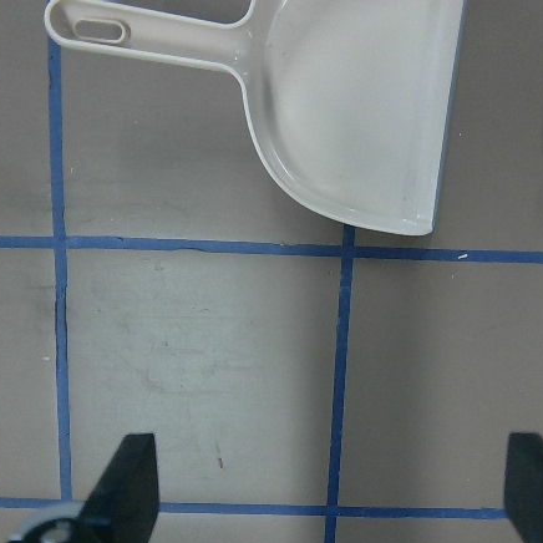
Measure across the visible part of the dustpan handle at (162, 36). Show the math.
Physical size ~ 13.5 cm
Opposite edges: (46, 27), (248, 44)
Size in pixels = sqrt((248 - 46)**2 + (44 - 27)**2) = 203 px
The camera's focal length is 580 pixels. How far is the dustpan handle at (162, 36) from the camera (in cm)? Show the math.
Distance = focal length * physical size / size in pixels = 580 * 13.5 / 203 = 38.6 cm
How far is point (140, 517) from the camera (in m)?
0.127
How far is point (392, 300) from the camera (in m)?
0.494
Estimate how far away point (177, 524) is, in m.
0.525
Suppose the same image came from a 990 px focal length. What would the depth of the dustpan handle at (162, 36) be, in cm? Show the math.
Distance = focal length * physical size / size in pixels = 990 * 13.5 / 203 = 65.8 cm
